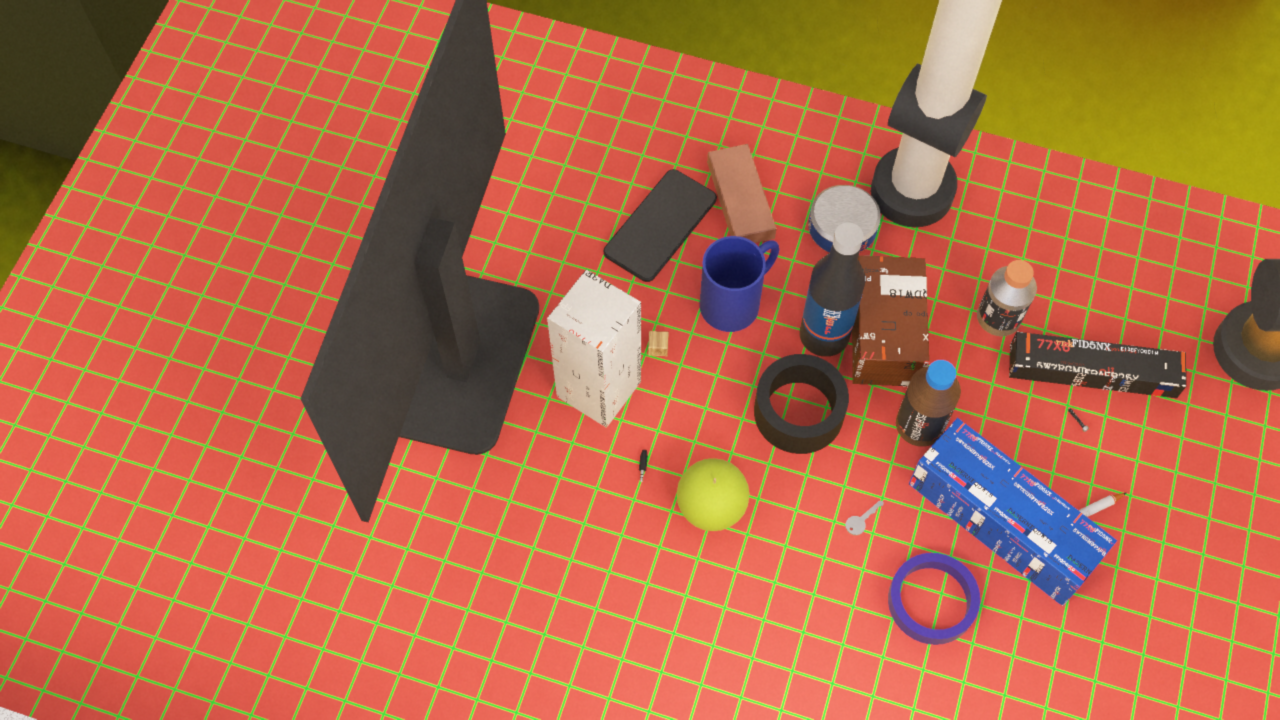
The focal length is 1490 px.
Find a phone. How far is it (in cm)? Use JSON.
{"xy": [660, 225], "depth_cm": 182.7}
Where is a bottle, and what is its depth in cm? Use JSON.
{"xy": [1007, 299], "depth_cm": 169.8}
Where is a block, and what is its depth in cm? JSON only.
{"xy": [741, 193], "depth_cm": 182.6}
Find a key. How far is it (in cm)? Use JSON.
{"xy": [859, 521], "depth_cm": 166.4}
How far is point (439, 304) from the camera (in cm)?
156.3
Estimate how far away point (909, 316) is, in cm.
170.5
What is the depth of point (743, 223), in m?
1.807
